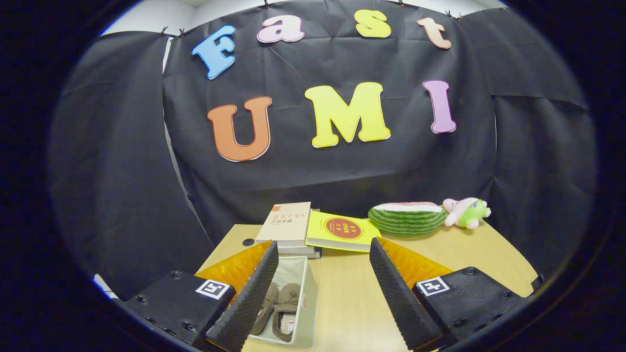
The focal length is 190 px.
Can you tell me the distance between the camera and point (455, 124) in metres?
0.725

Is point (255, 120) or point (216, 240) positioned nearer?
point (255, 120)

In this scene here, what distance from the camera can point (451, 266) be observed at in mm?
398

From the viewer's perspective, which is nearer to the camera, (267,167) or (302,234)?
(302,234)

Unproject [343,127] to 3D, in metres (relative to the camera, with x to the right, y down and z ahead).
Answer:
(0.133, -0.246, 0.793)

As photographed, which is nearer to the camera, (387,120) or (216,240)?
(387,120)

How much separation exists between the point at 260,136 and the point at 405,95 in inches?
27.91

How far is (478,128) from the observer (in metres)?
0.706

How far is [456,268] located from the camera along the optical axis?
37.9 centimetres

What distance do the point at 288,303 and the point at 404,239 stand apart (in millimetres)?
464

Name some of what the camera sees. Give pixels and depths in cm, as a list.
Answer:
- open pale box (309, 303): 31.9 cm

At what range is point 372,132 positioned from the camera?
2.588 feet

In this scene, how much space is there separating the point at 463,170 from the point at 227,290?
1138 millimetres

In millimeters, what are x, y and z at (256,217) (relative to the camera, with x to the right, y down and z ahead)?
(-306, 255, 963)

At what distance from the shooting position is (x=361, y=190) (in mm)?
861

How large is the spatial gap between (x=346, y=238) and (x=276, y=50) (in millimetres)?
959

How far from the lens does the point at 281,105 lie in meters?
0.785

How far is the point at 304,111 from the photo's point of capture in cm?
78.5
